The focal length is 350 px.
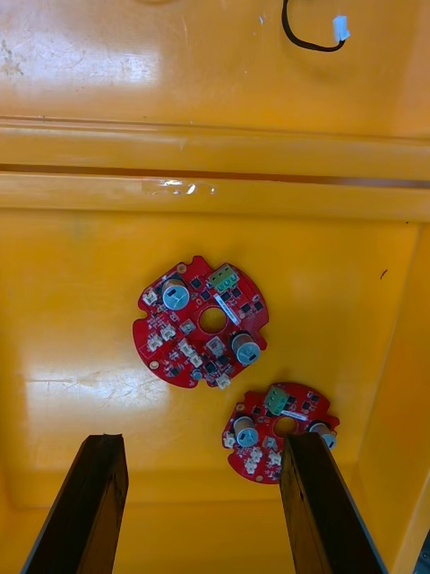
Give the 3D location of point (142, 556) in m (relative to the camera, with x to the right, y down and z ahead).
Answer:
(-0.051, 0.225, 0.281)

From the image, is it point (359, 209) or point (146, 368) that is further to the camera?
point (146, 368)

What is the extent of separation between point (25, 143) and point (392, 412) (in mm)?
287

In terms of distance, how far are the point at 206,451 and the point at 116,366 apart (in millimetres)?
108

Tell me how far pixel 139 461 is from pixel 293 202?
246 mm

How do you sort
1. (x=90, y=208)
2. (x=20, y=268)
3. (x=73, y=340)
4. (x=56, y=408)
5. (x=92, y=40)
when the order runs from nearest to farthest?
(x=90, y=208) < (x=92, y=40) < (x=20, y=268) < (x=73, y=340) < (x=56, y=408)

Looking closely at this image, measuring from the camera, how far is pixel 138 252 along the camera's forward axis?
225 mm

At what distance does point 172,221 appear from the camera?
0.220 m

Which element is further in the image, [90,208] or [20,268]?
[20,268]

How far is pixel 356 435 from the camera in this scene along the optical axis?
294 mm

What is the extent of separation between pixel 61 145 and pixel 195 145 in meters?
0.055

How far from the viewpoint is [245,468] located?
280 mm

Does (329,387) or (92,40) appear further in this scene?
(329,387)

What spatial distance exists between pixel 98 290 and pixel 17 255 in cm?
5.5

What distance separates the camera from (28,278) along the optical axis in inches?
8.95

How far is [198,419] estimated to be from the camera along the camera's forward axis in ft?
0.908

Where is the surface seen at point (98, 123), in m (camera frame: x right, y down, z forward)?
(-0.061, -0.087, 0.196)

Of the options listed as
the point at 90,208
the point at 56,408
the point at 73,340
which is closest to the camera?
the point at 90,208

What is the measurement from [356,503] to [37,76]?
0.398m

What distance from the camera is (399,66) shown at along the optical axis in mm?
197

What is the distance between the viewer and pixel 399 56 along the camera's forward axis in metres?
0.195

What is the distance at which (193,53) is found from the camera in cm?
18.9

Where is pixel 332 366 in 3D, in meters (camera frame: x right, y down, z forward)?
(0.096, 0.067, 0.267)
